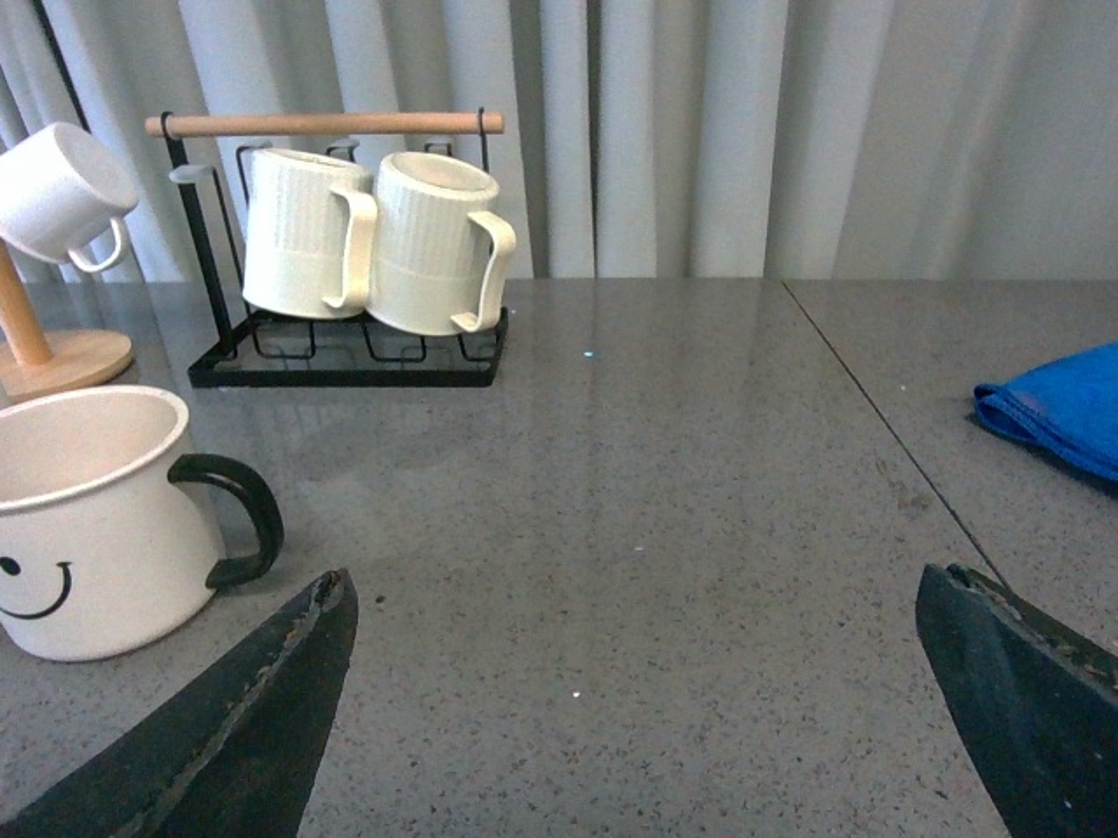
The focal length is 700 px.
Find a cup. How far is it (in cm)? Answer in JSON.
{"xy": [91, 519], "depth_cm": 25.6}
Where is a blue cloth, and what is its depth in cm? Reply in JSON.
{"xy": [1064, 404], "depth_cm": 40.1}
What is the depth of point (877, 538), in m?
0.349
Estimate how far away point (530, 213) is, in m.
0.714
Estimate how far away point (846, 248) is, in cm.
70.7
